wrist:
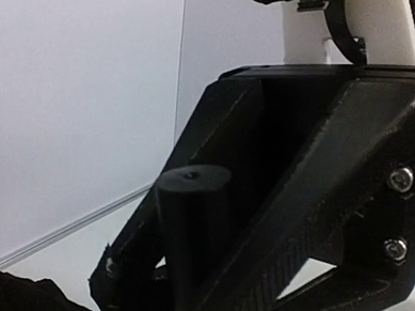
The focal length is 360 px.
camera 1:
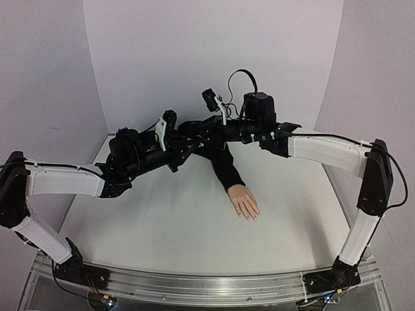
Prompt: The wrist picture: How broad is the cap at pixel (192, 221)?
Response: 0.012 m, roughly.

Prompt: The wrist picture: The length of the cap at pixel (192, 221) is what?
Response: 0.028 m end to end.

